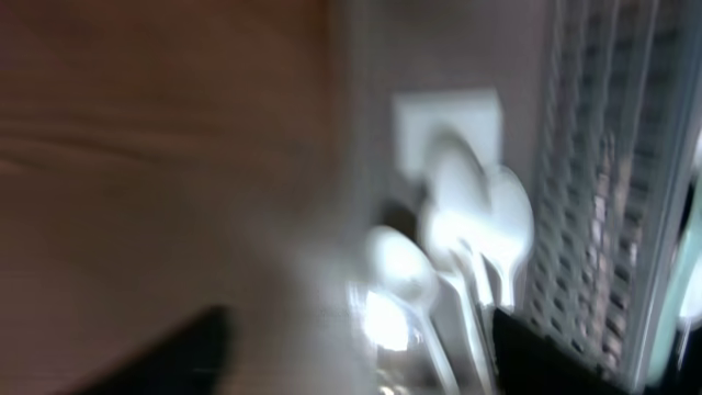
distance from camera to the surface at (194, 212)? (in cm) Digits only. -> 22.9
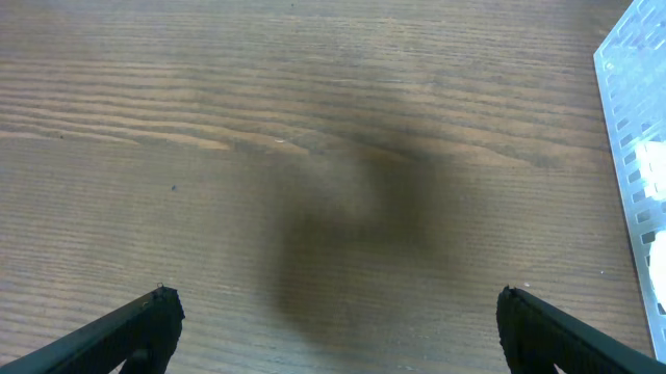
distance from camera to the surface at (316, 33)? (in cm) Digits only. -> 29.9
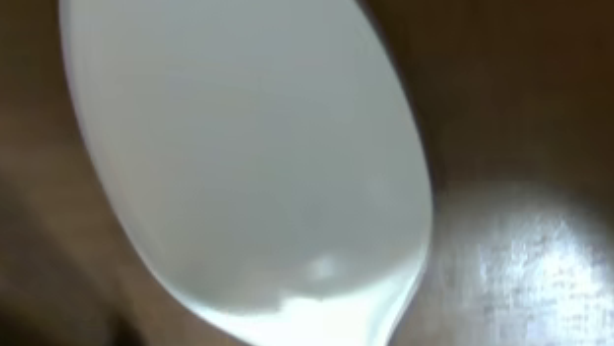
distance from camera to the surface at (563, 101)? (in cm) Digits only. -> 7.0
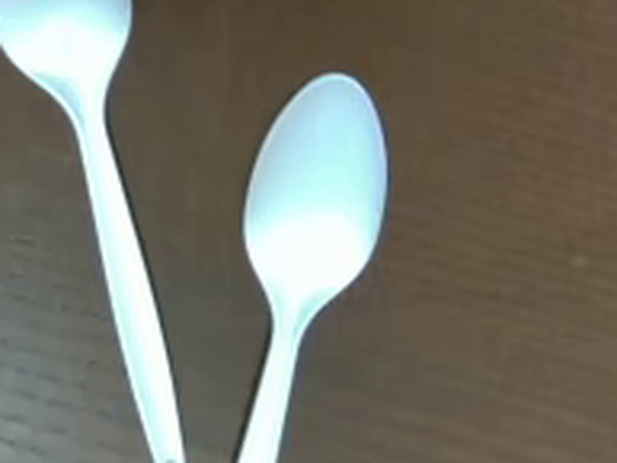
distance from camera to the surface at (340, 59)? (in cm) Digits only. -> 28.7
